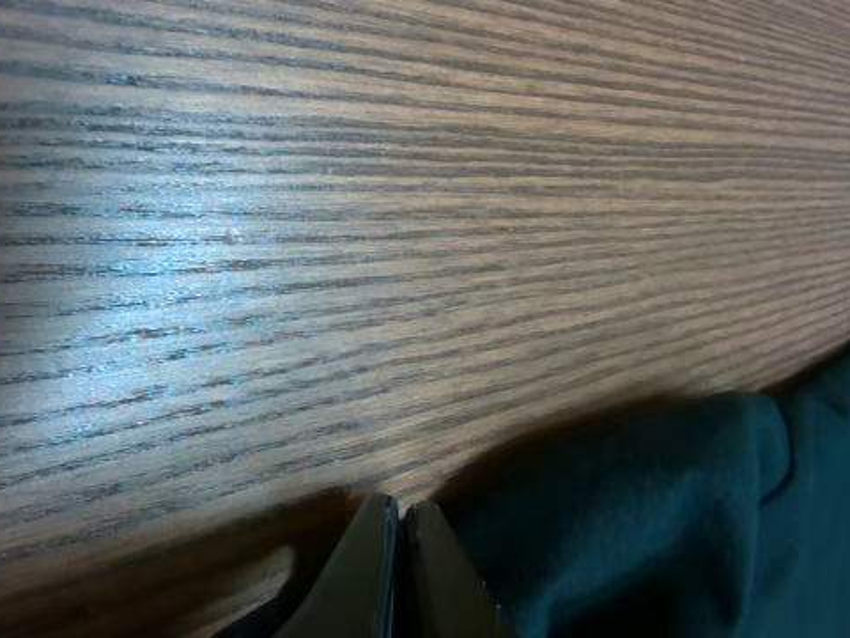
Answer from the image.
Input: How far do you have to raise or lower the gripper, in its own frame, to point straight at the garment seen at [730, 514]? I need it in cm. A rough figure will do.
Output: down: 4 cm
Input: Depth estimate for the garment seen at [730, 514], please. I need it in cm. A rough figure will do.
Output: around 15 cm
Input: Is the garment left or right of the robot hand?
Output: right
